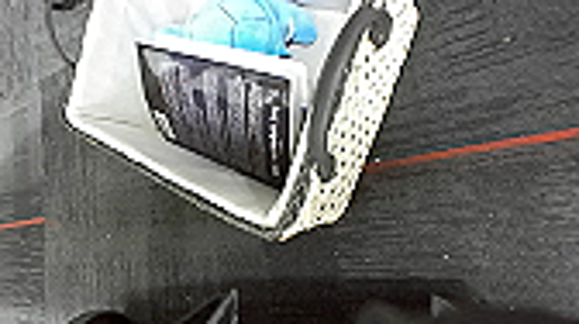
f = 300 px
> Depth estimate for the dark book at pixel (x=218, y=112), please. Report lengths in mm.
367
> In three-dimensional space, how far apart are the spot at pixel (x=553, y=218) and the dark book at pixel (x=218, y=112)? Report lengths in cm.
37.6
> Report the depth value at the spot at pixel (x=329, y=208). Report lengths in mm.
327
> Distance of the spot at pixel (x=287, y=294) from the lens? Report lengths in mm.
431
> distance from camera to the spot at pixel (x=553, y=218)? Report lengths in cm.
30.1
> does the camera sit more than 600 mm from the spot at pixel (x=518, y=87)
No.
